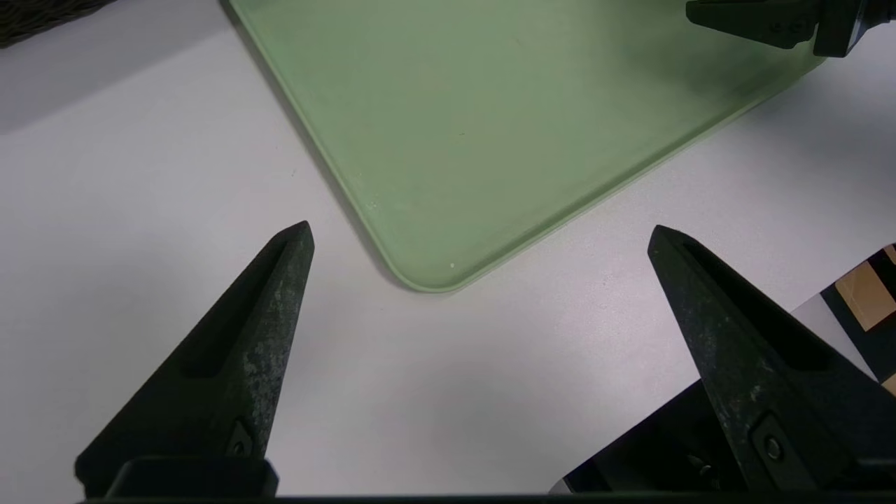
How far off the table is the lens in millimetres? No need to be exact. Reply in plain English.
The lens's height over the table is 295mm.

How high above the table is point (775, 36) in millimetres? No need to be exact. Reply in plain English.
Relative to the table, the height of point (775, 36) is 68mm.

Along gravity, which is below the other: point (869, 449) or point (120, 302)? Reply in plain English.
Of point (869, 449) and point (120, 302), point (120, 302) is lower.

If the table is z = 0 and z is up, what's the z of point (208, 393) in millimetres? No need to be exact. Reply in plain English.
Measured up from the table, point (208, 393) is at 218mm.

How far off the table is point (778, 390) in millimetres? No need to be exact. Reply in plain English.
Relative to the table, the height of point (778, 390) is 225mm.

